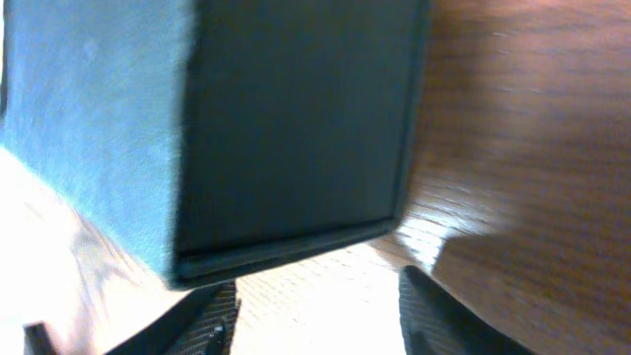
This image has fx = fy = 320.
**Question:** What depth does the camera see the spot at (38, 194) at? Answer in millimetres. Roughly is fine. Say it as you would aloud.
**Answer:** five hundred eight millimetres

**Question:** Which has the larger distance to the camera, the spot at (580, 339) or the spot at (134, 328)?
**Answer:** the spot at (134, 328)

**Question:** The spot at (363, 191) is it farther from camera than the spot at (140, 314)?
**Answer:** no

**Question:** How far from the camera would you say the spot at (310, 280) is? Answer in millimetres. Roughly is fine. Say it as you would aloud.
**Answer:** one hundred thirty-seven millimetres

**Question:** Range to the spot at (374, 51)? Answer in millimetres. Roughly is fine. Say it as you would aloud.
**Answer:** eighty-six millimetres

